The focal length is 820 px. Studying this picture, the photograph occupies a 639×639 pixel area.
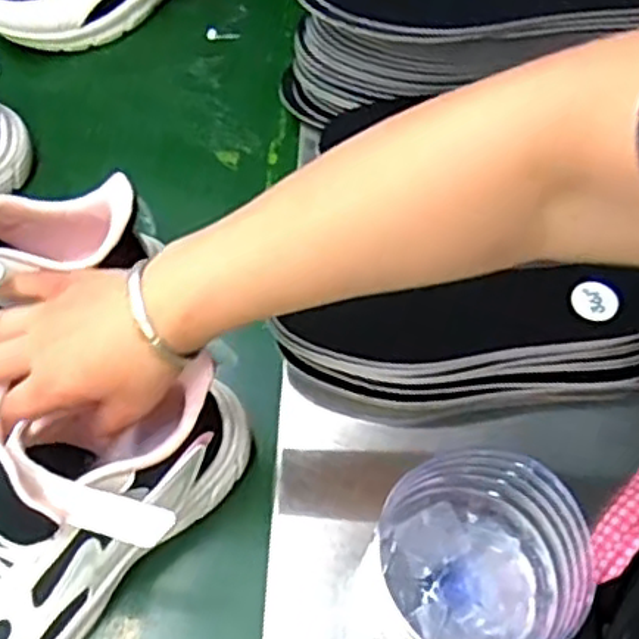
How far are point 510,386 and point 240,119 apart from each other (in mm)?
311

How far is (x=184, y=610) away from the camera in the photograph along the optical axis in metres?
0.473

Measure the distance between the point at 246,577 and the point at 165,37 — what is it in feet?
1.539

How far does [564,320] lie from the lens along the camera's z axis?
0.491 m

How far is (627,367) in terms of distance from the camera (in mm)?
512

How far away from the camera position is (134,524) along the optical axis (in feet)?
1.282

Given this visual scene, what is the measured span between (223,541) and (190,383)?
0.112 meters

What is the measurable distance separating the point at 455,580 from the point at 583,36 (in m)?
0.343

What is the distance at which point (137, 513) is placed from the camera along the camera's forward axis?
1.282 ft

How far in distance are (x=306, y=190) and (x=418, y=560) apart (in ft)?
0.772

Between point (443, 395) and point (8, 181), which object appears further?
point (8, 181)

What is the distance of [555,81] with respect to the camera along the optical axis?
284 mm

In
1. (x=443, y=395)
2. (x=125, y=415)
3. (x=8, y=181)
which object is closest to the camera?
(x=125, y=415)

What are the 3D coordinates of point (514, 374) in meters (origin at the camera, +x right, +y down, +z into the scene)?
(0.119, 0.035, 0.508)

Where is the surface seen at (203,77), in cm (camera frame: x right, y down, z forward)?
(-9.7, -20.0, 68.6)

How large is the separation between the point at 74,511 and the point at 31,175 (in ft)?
1.096

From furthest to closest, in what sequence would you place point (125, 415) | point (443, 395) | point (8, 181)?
point (8, 181) > point (443, 395) > point (125, 415)

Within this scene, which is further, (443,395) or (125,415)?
(443,395)

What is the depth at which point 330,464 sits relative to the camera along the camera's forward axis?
63.4cm

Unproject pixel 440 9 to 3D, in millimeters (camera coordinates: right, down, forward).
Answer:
(74, -189, 513)

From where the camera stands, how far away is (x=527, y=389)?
0.518 meters

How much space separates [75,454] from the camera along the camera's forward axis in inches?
18.86
